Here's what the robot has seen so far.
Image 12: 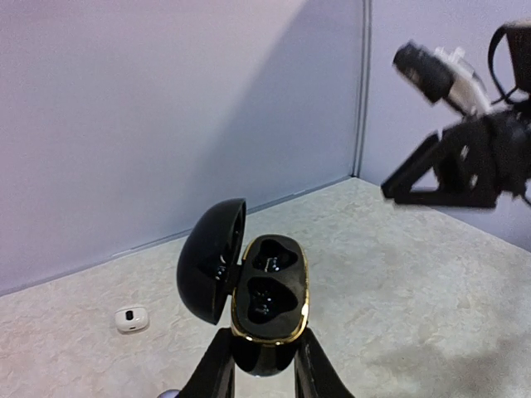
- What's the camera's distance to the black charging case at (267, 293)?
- 0.085 m.
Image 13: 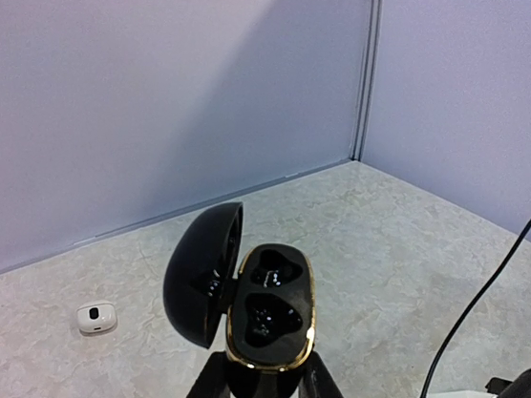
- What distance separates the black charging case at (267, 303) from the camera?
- 0.085 m.
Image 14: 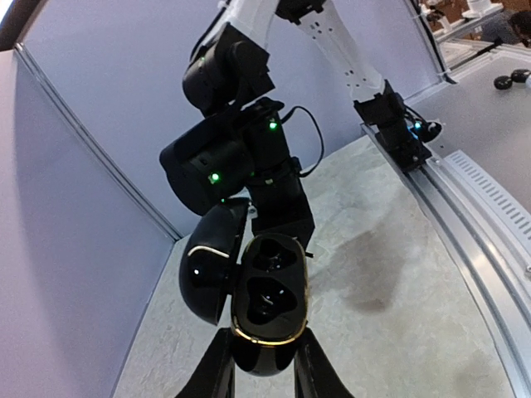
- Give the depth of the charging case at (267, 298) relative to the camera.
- 0.079 m.
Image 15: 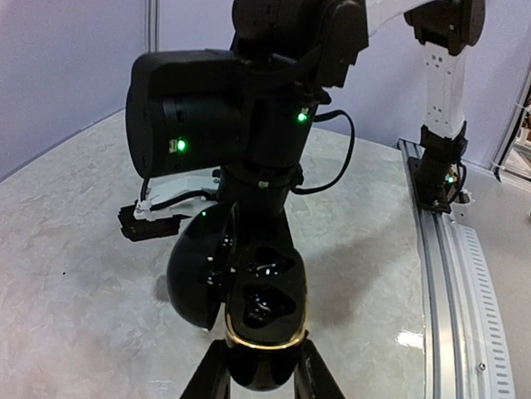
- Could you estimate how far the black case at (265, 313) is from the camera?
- 0.077 m.
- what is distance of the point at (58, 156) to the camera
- 0.509 m.
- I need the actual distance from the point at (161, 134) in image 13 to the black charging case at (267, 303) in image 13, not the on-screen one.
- 0.539 m.
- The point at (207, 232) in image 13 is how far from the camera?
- 0.087 m.
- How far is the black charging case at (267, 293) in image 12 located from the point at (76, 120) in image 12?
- 0.504 m.
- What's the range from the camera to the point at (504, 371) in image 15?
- 0.244 m.
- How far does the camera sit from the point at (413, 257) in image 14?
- 0.345 m.
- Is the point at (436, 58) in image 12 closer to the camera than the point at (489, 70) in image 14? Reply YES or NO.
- YES.
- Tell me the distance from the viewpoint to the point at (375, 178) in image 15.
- 0.563 m.
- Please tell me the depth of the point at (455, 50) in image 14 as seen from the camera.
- 0.745 m.
